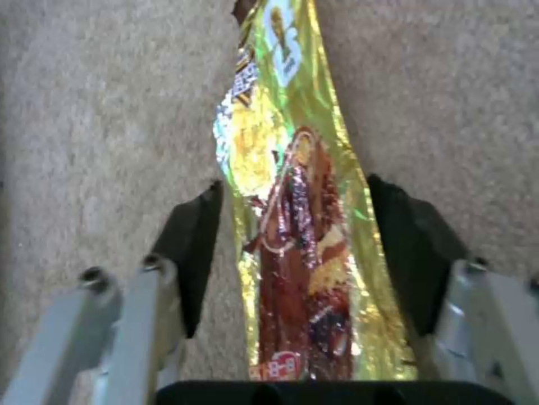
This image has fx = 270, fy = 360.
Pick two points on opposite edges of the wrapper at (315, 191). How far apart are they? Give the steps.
Actual size ≈ 6.4 cm
Edge pixels: (233, 205), (366, 184)
Apparent size = √((366 − 233)² + (205 − 184)²) = 135 px
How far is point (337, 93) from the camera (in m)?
0.130
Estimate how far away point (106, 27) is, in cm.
20.0
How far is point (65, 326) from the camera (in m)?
0.064
